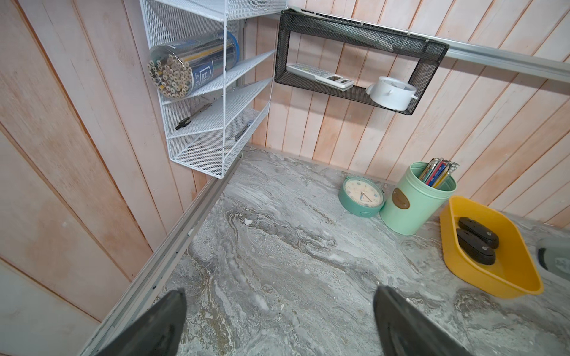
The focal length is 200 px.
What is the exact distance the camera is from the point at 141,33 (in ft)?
1.026

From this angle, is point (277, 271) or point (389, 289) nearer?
point (389, 289)

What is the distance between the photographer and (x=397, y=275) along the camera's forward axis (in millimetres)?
448

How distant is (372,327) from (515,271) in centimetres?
39.2

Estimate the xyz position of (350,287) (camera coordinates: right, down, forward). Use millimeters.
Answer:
(147, 206, 416)

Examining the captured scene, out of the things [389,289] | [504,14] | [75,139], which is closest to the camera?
[389,289]

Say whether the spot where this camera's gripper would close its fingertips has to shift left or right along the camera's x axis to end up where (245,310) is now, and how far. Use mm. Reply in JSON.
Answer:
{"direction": "left", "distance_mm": 63}

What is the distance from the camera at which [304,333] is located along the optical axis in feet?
1.155

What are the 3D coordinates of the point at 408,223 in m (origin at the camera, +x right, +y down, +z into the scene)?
(0.324, 0.098, 0.505)

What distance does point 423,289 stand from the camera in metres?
0.432

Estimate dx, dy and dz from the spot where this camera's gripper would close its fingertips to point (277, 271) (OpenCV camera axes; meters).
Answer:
(-0.005, 0.126, 0.328)

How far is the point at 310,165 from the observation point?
0.684 m

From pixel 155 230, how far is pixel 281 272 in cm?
29.4

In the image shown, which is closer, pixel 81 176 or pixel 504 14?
pixel 81 176

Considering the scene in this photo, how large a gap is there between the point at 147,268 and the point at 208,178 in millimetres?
275

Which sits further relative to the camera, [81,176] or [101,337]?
[101,337]

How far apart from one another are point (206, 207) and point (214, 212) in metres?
0.032

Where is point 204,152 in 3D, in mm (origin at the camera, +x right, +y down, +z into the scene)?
(-174, -64, 457)

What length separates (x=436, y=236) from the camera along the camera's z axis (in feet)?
1.773

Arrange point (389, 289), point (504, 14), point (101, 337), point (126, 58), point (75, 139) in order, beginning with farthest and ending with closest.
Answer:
point (504, 14), point (101, 337), point (126, 58), point (75, 139), point (389, 289)

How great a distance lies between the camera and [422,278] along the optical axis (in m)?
0.449

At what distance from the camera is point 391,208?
1.710 feet

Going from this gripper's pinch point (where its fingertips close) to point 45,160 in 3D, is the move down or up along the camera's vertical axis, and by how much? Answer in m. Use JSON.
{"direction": "up", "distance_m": 0.075}

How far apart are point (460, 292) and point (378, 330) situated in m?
0.514

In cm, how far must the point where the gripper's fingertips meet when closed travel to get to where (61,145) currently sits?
32.4

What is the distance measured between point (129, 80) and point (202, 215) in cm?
30.0

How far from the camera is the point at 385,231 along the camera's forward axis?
1.734ft
